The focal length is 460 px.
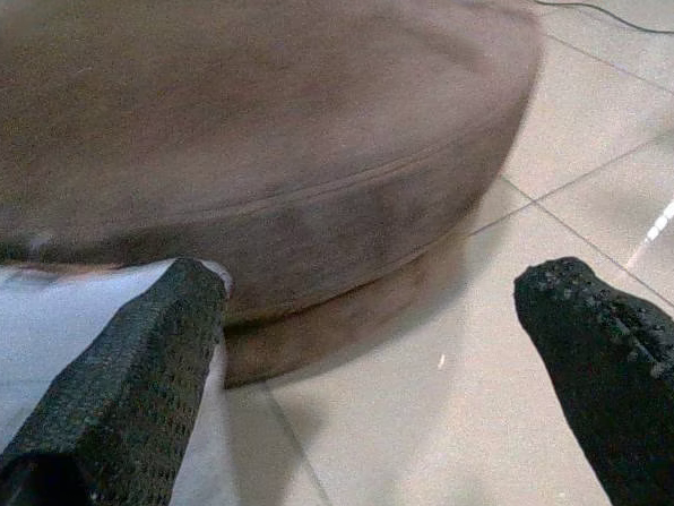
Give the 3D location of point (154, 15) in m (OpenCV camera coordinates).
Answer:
(-0.144, -0.187, 0.355)

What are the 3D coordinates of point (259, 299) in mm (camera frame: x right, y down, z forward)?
(-65, 39, 384)

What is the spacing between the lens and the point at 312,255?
366mm

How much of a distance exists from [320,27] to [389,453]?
0.480 metres

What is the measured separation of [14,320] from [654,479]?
27.3 cm

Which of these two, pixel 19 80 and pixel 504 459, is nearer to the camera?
pixel 19 80

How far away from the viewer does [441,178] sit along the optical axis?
1.291ft

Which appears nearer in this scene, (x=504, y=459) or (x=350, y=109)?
(x=350, y=109)

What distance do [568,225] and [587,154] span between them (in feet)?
0.771

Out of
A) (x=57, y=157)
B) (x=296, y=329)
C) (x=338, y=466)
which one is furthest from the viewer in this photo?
(x=338, y=466)

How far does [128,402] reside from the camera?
0.062m

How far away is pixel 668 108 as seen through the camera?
3.519 feet

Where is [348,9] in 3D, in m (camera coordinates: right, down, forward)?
(0.010, -0.204, 0.378)

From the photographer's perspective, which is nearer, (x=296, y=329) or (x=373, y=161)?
(x=373, y=161)

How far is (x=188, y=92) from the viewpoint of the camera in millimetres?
309

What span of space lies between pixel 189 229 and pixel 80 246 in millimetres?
70

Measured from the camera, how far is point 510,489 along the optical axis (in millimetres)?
538

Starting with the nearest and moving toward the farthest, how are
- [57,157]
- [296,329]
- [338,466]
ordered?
1. [57,157]
2. [296,329]
3. [338,466]

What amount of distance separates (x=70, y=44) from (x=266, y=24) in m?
0.144

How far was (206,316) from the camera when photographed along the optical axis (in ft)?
0.304

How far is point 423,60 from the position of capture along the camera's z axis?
14.08 inches

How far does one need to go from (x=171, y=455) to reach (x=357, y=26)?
0.364m

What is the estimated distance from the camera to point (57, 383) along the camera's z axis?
0.063 m
